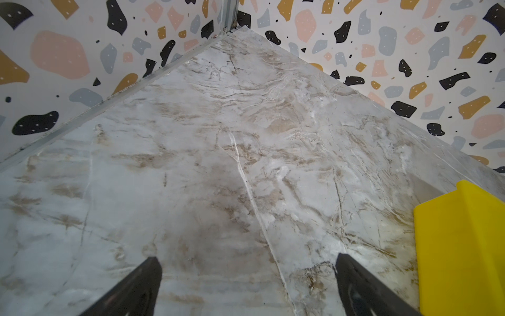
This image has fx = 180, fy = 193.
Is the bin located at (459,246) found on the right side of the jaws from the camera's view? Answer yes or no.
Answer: Yes
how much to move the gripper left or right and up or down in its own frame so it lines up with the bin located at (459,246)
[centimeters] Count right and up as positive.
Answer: (24.9, -8.3)
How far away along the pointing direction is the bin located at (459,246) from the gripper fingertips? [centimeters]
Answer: 8.2
